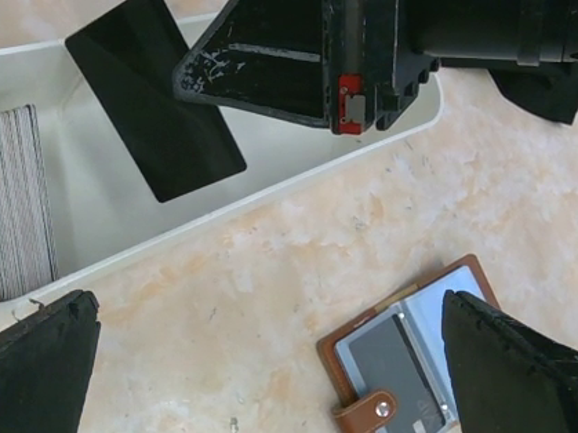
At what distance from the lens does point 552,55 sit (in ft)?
0.593

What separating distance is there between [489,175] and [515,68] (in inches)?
4.39

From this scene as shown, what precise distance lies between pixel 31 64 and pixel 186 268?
0.142 m

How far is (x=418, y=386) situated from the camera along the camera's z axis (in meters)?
0.411

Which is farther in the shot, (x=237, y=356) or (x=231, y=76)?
(x=237, y=356)

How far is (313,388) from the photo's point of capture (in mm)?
377

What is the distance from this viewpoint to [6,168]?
255 millimetres

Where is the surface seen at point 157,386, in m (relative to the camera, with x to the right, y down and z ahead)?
(-0.072, 0.093, 0.320)

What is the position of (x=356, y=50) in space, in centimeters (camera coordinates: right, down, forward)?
(2.1, -5.1, 18.6)

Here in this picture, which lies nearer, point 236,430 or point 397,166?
point 236,430

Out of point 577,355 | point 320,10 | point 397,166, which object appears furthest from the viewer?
point 397,166

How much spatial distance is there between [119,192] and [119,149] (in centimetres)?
2.7

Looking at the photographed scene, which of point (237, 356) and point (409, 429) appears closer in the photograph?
point (237, 356)

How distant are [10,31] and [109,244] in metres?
0.135

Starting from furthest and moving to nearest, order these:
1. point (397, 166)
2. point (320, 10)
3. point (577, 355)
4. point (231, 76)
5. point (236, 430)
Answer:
point (397, 166) > point (236, 430) > point (231, 76) > point (320, 10) > point (577, 355)

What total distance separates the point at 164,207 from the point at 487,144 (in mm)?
338

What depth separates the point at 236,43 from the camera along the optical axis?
0.225 meters

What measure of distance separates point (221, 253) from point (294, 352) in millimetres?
78

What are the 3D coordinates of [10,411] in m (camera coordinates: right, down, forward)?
(-0.047, 0.033, 0.097)

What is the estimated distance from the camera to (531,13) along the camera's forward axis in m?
0.169

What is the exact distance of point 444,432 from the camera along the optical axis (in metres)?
0.416

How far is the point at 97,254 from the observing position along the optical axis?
32.1 centimetres

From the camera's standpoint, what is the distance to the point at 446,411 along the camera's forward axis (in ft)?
1.378
